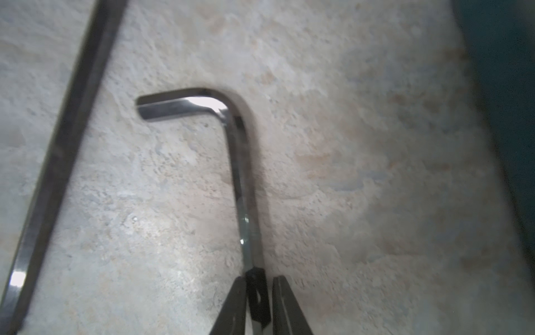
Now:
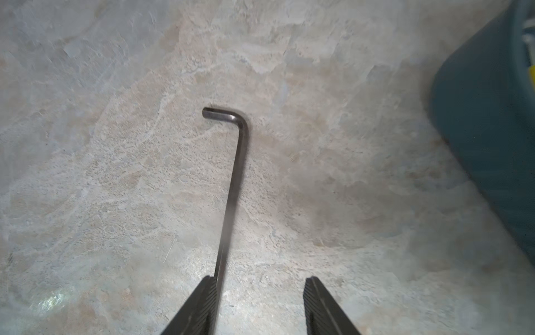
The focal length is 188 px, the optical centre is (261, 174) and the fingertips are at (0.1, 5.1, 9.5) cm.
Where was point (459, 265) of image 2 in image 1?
[431, 251]
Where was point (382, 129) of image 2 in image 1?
[370, 11]
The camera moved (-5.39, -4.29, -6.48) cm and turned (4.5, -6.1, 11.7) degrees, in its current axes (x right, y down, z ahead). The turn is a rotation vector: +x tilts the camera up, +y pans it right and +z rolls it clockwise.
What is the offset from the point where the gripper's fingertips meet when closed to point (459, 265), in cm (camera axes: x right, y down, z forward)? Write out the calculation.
In image 1: (431, 251)
Lens distortion: small
Without the rotation = (431, 251) rotated by (-4.5, 6.1, -11.7) degrees = (494, 235)
Parallax in x = 494 − 459 = 35 px
Pixels from centre = 494 − 261 = 233 px
Depth = (focal length × move right − pixels from centre × move ahead) ÷ parallax = (188 × (-5.39) − 233 × (-6.48)) ÷ 35 = (-1013.32 − (-1509.84)) ÷ 35 = 496.52 ÷ 35 = 14.2 cm
Right of the camera ≈ 15.1 cm
Down from the camera ≈ 6.4 cm
From the fingertips = (right, down, depth) − fingertips = (15.1, 6.4, 14.2) − (0.1, 5.1, 9.5) = (15.0, 1.3, 4.7) cm
Between the fingers? no
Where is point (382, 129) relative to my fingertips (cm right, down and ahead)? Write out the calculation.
In image 1: (370, 11)
Lens distortion: small
Without the rotation = (370, 11) rotated by (-4.5, 6.1, -11.7) degrees = (355, 7)
Parallax in y = 7 − 129 = -122 px
Pixels from centre = 7 − 174 = -167 px
Depth = (focal length × move down − pixels from centre × move ahead) ÷ parallax = (188 × (-4.29) − (-167) × (-6.48)) ÷ (-122) = (-806.52 − 1082.16) ÷ (-122) = -1888.68 ÷ (-122) = 15.5 cm
Right of the camera ≈ 10.1 cm
Down from the camera ≈ -3.4 cm
From the fingertips = (right, down, depth) − fingertips = (10.1, -3.4, 15.5) − (0.1, 5.1, 9.5) = (10.0, -8.5, 6.0) cm
Between the fingers? no
